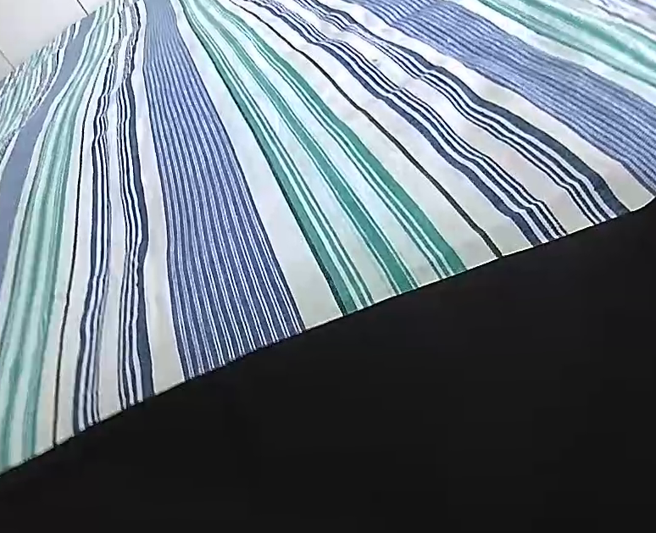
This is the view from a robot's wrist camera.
**Tell me the distance from the viewpoint to the spot at x=514, y=71. I need it in centimeters. Number only.**
28.4

**Which of the spot at x=330, y=114 and the spot at x=177, y=469 is at the greater distance from the camera?**
spot at x=330, y=114

**Distance of the spot at x=514, y=71 relative to the spot at x=275, y=146 (centimeters)? Number only.**
14.7

